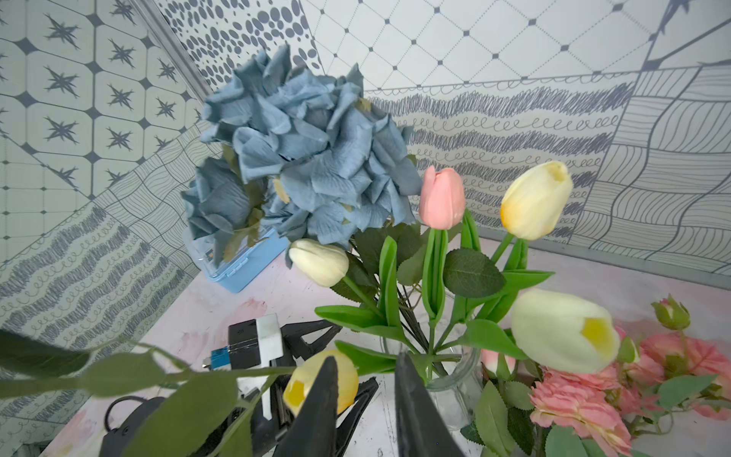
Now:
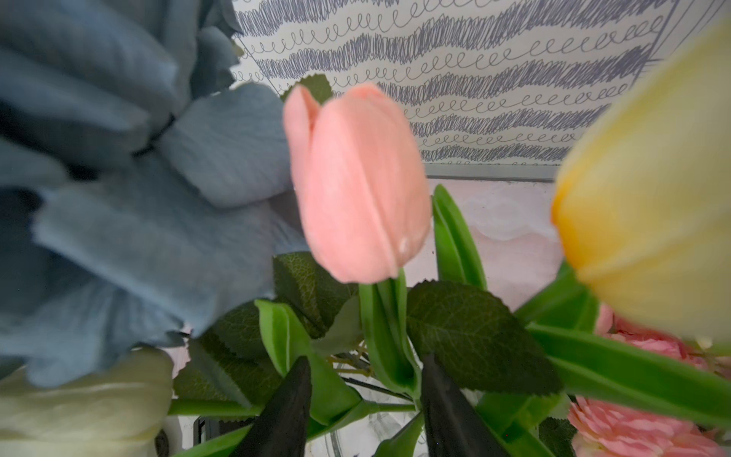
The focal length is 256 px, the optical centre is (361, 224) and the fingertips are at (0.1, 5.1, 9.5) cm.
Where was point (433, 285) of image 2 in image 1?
[457, 251]
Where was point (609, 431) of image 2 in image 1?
[550, 393]
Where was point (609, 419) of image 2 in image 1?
[551, 387]
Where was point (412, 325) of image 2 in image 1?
[445, 270]
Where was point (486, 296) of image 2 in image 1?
[480, 254]
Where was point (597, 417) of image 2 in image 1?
[545, 387]
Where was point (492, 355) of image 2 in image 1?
[479, 280]
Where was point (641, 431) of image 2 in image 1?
[568, 392]
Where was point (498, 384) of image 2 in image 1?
[480, 294]
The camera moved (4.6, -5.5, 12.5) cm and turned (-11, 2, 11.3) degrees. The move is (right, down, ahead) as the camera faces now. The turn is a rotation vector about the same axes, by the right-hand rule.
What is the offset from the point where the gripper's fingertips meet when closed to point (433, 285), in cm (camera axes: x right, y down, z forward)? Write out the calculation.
Same point in image 1: (457, 251)
Lens distortion: small
With the camera's turn undone = (457, 251) rotated by (11, -2, -11.3) degrees = (446, 184)
Parallax in y = 184 - 285 = -101 px
Pixels from centre = 184 - 224 = -40 px
Depth = (focal length * move down - pixels from centre * move ahead) / parallax = (256 * (-5.5) - (-40) * 12.5) / (-101) = (-1408 - (-500)) / (-101) = -908 / (-101) = 9.0 cm
Right of the camera: about 2.5 cm
Down from the camera: about 2.0 cm
From the fingertips = (right, down, depth) - fingertips = (2.5, 2.0, 9.0) - (0.1, 5.1, 9.5) = (2.4, -3.1, -0.5) cm
If I closed now, would that point be between the fingertips? no
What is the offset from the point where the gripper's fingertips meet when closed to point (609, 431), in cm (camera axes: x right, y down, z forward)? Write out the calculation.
Same point in image 1: (550, 393)
Lens distortion: small
With the camera's turn undone = (550, 393) rotated by (11, -2, -11.3) degrees = (543, 293)
Parallax in y = 293 - 431 = -138 px
Pixels from centre = 293 - 224 = 69 px
Depth = (focal length * move down - pixels from centre * move ahead) / parallax = (256 * (-5.5) - 69 * 12.5) / (-138) = (-1408 - 862.5) / (-138) = -2270.5 / (-138) = 16.5 cm
Right of the camera: about 16.0 cm
Down from the camera: about 12.5 cm
From the fingertips = (right, down, depth) - fingertips = (16.0, 12.5, 16.5) - (0.1, 5.1, 9.5) = (15.9, 7.4, 7.0) cm
If I closed now, would that point be between the fingertips? no
